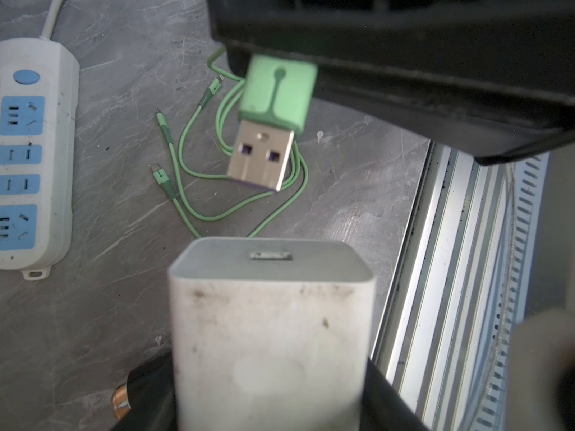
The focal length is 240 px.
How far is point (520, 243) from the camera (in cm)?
27.3
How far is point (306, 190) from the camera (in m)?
0.26
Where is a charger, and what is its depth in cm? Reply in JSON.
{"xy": [267, 328], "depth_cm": 5.9}
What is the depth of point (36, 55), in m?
0.21
